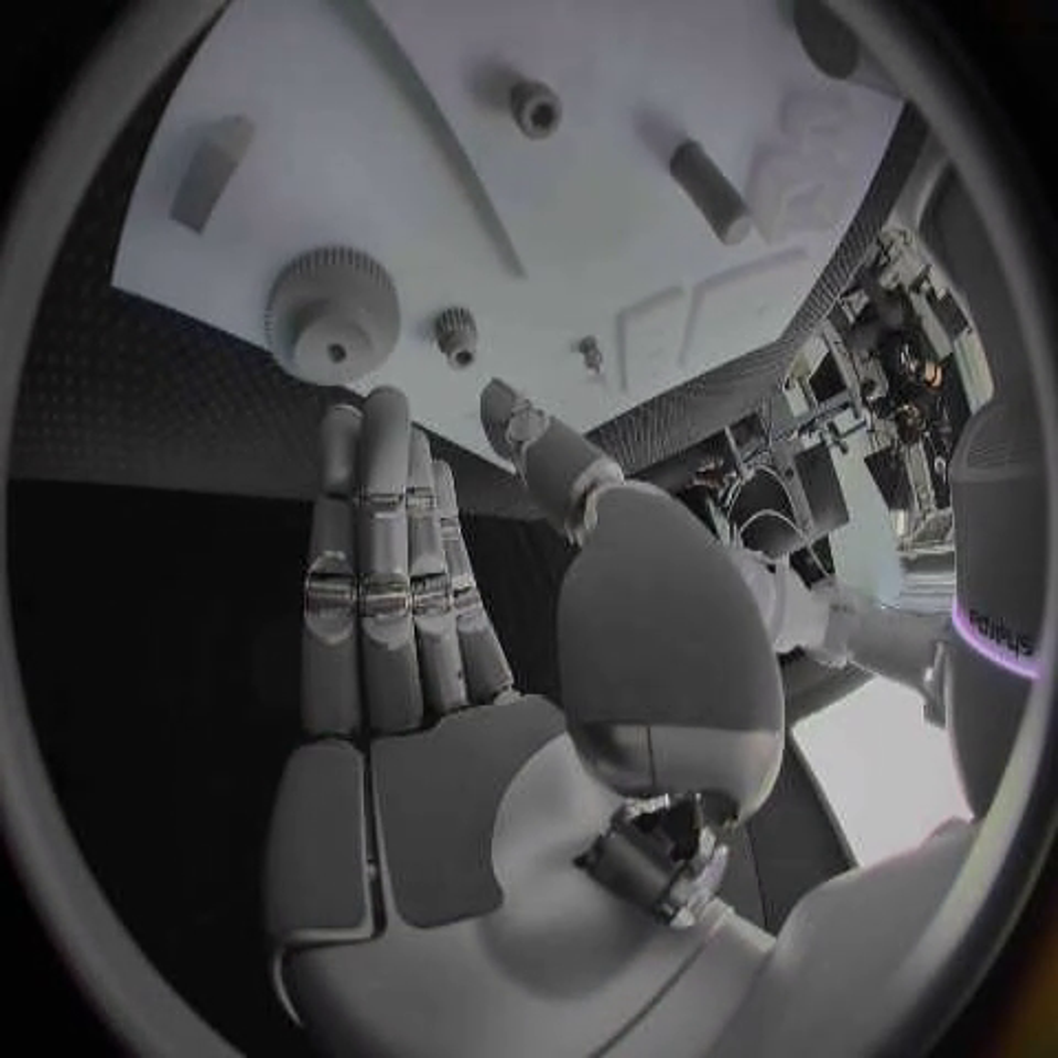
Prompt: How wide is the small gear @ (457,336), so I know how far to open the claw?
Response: Close to 22 mm.

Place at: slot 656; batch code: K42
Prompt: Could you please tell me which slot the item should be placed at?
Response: The item should be placed at slot 656.

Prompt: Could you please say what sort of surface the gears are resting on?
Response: A pale, flat board

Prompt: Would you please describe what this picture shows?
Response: A grey robotic hand with jointed fingers reaches towards a pale board holding gears and other parts, with machinery and wiring visible on the right.

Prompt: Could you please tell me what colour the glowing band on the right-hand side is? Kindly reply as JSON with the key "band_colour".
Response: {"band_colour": "purple"}

